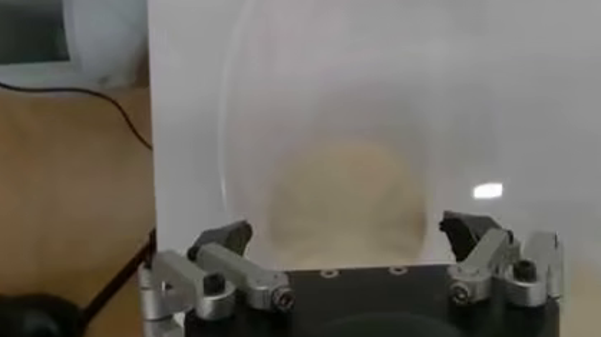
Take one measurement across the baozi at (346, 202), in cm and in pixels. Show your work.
True size ≈ 8.0 cm
Edge pixels: (270, 202), (425, 202)
Apparent size = 425 − 270 = 155 px
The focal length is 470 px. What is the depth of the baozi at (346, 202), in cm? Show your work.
Distance = focal length × true size ÷ apparent size = 470 × 8.0 ÷ 155 = 24.3 cm
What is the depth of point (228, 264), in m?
0.161
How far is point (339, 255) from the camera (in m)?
0.239
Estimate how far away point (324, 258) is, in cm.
23.9
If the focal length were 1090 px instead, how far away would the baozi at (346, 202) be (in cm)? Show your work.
Distance = focal length × true size ÷ apparent size = 1090 × 8.0 ÷ 155 = 56.3 cm
